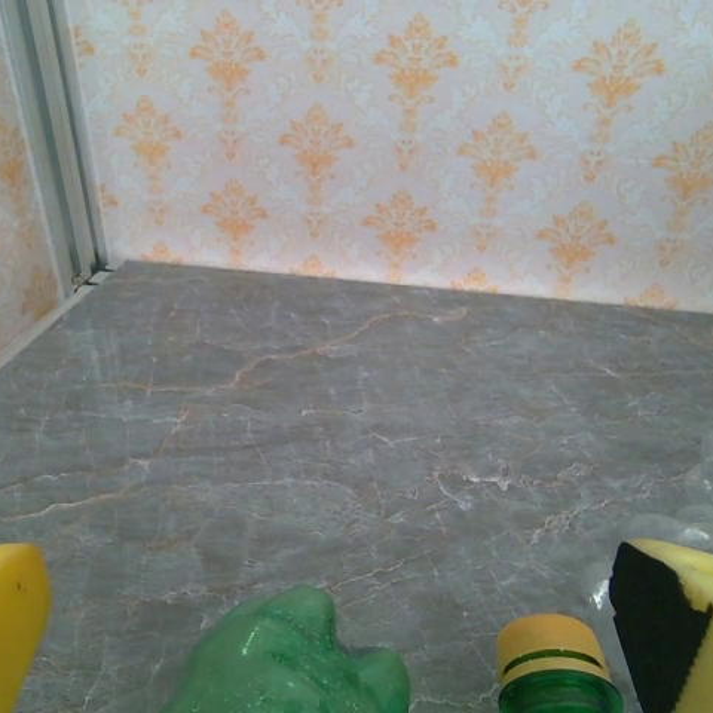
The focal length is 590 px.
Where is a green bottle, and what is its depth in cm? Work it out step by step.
Location: (551, 667)
Endpoints: (498, 663), (605, 663)
Apparent size = 605 − 498 = 107 px
Real size ≈ 2.9 cm
Depth = focal length × real size / apparent size = 590 × 2.9 / 107 = 16.0 cm
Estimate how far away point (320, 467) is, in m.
0.287
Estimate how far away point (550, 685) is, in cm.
15.9
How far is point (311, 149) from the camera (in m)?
0.471
